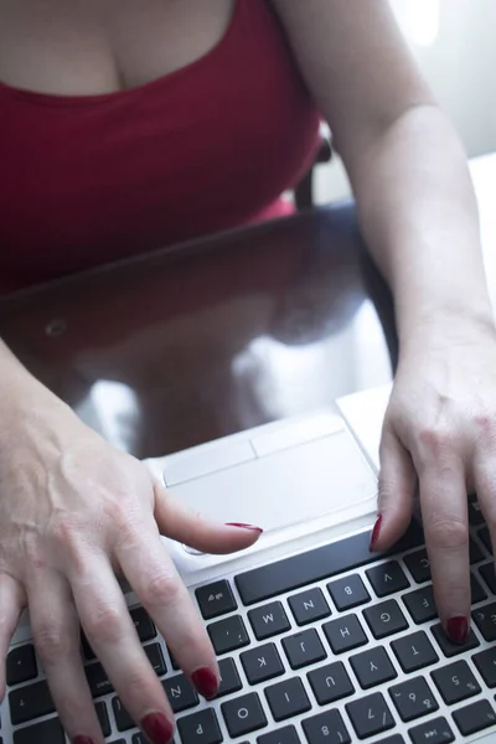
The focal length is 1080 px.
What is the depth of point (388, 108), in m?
0.64
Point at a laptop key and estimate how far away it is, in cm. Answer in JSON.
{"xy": [316, 564], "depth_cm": 47.0}
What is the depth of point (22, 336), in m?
0.61
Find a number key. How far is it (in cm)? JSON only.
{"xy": [455, 682], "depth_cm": 42.9}
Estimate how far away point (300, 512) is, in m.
0.49
